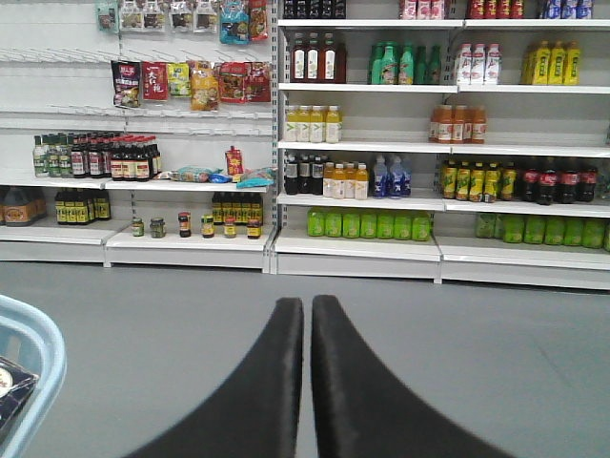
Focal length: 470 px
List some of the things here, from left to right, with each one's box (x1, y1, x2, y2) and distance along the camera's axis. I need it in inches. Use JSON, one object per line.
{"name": "light blue basket", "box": [0, 295, 67, 458], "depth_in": 13.4}
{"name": "hanging snack bag", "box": [112, 61, 140, 108], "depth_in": 104.3}
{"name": "hanging snack bag", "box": [120, 0, 144, 31], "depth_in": 102.6}
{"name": "small glass jar", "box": [132, 217, 145, 237], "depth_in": 103.9}
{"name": "hanging snack bag", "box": [142, 62, 169, 101], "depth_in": 104.5}
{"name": "small glass jar", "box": [150, 218, 166, 239], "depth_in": 101.8}
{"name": "hanging snack bag", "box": [168, 63, 191, 97], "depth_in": 104.1}
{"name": "hanging snack bag", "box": [190, 61, 219, 111], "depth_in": 103.8}
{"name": "hanging snack bag", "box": [219, 62, 249, 103], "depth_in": 103.0}
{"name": "hanging snack bag", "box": [220, 0, 249, 45], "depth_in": 100.4}
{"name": "hanging snack bag", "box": [246, 62, 271, 102], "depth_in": 102.8}
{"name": "white shelf", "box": [276, 189, 444, 212], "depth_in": 97.8}
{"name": "white shelf", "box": [278, 83, 458, 94], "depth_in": 92.9}
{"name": "white shelf", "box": [278, 139, 451, 154], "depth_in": 93.8}
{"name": "white shelf", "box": [444, 199, 610, 218], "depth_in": 93.6}

